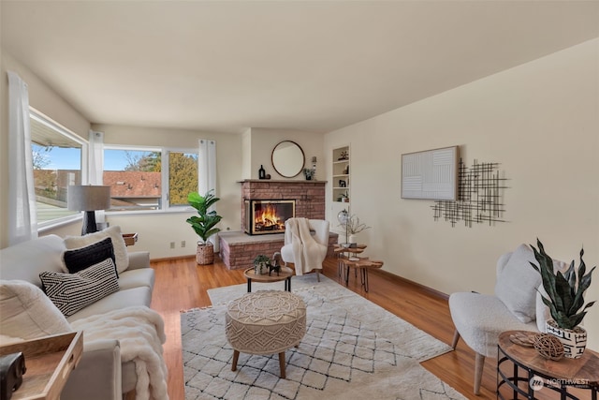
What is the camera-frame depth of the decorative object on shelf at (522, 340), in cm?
150.9
